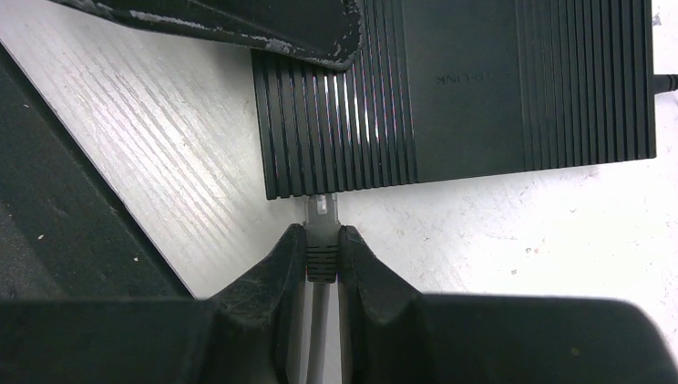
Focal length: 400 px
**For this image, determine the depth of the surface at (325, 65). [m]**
0.119 metres

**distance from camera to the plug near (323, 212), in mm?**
142 millimetres

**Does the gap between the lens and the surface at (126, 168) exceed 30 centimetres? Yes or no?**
no

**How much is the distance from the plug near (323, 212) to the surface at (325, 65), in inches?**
2.0 inches

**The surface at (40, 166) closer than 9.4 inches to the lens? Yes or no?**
yes

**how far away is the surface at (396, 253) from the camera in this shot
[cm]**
16.1 centimetres

